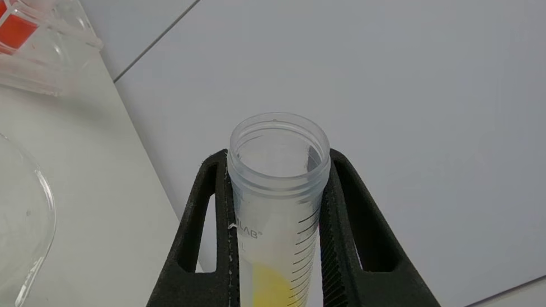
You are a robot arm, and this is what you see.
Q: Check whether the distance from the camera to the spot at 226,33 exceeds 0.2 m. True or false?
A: True.
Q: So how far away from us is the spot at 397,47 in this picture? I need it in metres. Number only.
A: 0.334
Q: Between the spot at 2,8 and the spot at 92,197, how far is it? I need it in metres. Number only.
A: 0.159
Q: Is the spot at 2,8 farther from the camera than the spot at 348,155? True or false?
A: False.
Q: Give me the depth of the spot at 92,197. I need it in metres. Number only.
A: 0.304
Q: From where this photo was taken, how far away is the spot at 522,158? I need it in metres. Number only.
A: 0.295
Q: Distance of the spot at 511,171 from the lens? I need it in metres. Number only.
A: 0.297
